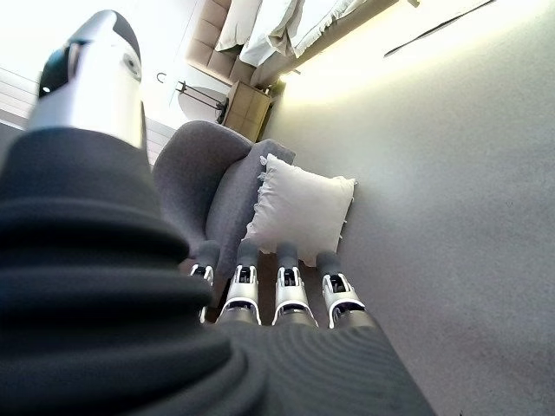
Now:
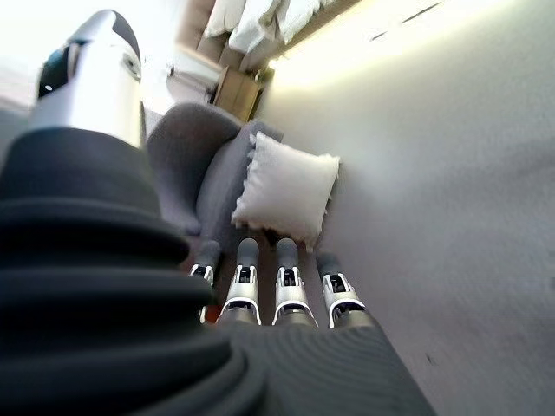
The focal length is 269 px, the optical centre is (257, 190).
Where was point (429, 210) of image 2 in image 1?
[458, 244]
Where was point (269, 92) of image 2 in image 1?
[279, 106]
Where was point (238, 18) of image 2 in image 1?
[249, 33]
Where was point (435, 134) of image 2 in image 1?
[461, 159]
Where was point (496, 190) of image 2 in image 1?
[535, 227]
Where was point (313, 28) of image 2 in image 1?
[325, 42]
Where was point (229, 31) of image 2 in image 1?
[240, 45]
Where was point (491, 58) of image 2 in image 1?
[521, 78]
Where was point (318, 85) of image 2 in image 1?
[330, 100]
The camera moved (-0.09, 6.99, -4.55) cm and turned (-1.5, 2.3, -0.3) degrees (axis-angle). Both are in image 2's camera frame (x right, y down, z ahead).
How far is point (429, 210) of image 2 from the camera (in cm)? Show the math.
Match in image 1: (458, 244)
Lens distortion: too large to triangulate
Depth by eye ≈ 82.3 cm
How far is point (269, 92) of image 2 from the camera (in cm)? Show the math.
Match in image 1: (279, 106)
Lens distortion: small
Corrected for the turn = (279, 106) rotated by (1.5, -2.3, 0.3) degrees = (269, 99)
Parallax in y = 99 − 92 = 7 px, too small to triangulate
Depth by eye ≈ 250.7 cm
